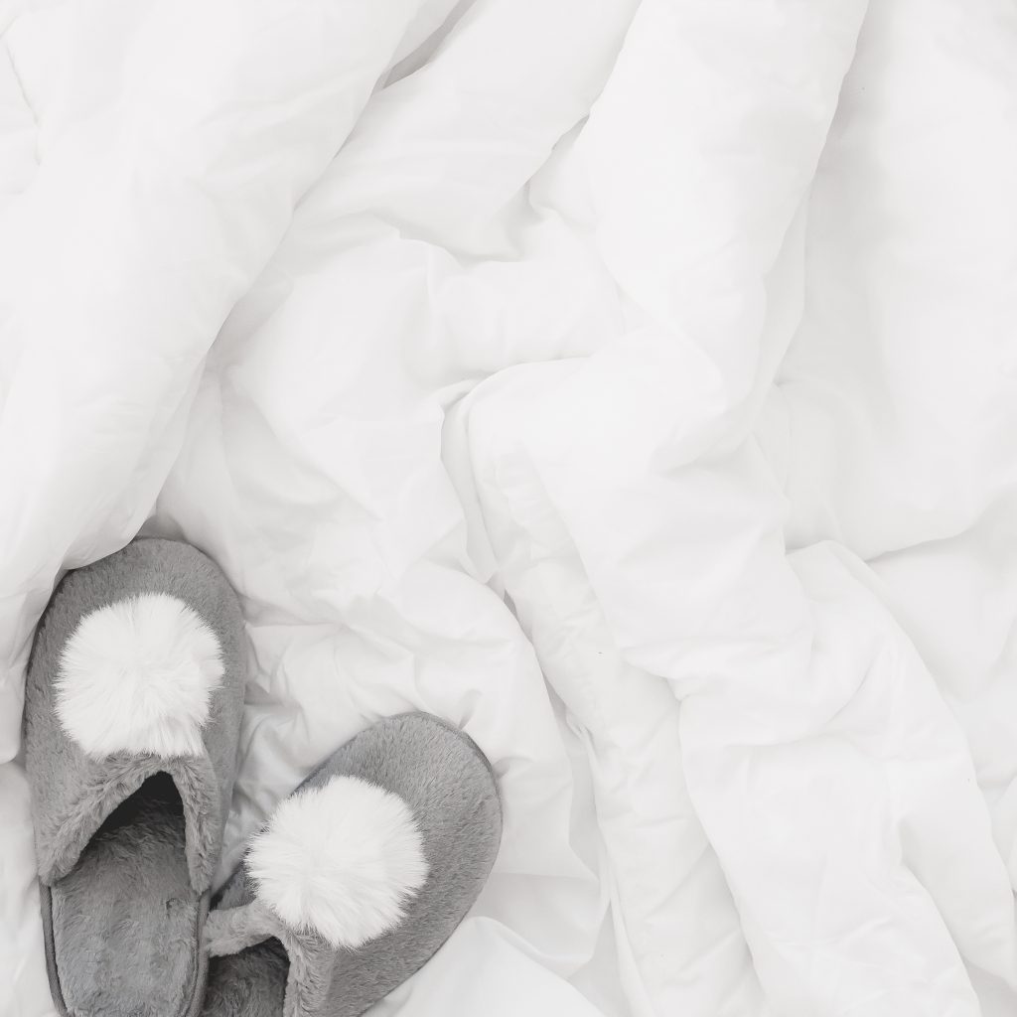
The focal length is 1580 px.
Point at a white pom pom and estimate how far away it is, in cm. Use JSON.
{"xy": [339, 861], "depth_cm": 71.8}
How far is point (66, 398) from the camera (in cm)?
69.9
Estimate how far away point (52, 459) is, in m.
0.695
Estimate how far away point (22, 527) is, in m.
0.695
